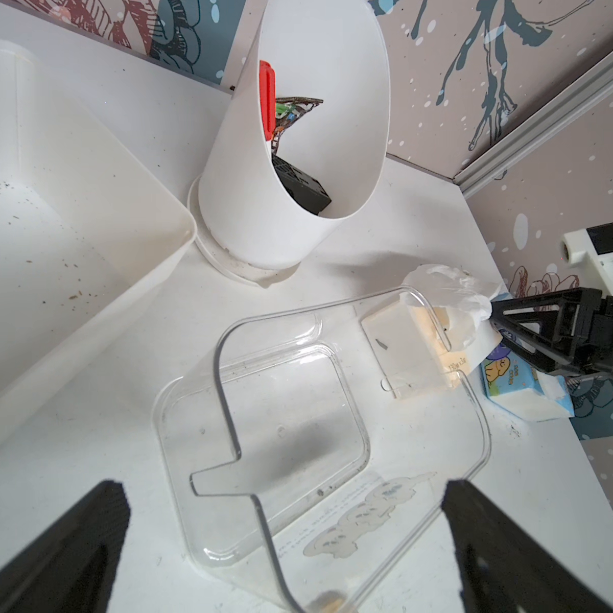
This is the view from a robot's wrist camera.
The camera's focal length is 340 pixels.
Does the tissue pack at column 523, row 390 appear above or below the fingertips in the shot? The tissue pack at column 523, row 390 appears above the fingertips in the shot.
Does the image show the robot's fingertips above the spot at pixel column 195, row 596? Yes.
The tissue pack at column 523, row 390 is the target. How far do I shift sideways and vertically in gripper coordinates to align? It's 28.2 centimetres right and 18.9 centimetres down in the gripper's frame.
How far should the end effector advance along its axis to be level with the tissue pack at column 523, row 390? 25.8 centimetres from the fingertips.
